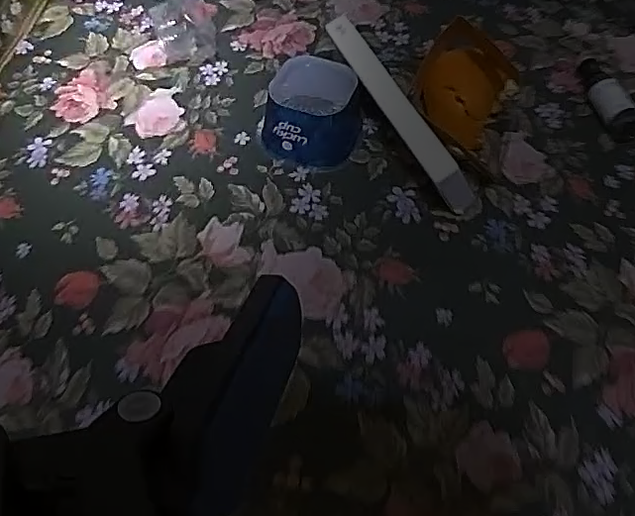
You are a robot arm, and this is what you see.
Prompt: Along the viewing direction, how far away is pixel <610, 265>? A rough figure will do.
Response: 36 centimetres

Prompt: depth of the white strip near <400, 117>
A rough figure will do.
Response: 36 centimetres

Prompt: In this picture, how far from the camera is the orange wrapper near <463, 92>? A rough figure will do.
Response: 38 centimetres

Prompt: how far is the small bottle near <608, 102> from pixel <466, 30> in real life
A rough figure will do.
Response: 13 centimetres

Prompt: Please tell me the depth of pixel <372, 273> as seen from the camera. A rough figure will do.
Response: 35 centimetres

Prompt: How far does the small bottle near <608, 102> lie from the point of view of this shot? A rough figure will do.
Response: 41 centimetres

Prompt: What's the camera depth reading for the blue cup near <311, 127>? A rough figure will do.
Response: 38 centimetres

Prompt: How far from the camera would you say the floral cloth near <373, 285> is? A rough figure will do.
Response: 35 centimetres

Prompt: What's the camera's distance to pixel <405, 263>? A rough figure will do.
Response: 36 centimetres

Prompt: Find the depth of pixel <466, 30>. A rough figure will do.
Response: 37 centimetres

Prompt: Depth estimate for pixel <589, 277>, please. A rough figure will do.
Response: 35 centimetres

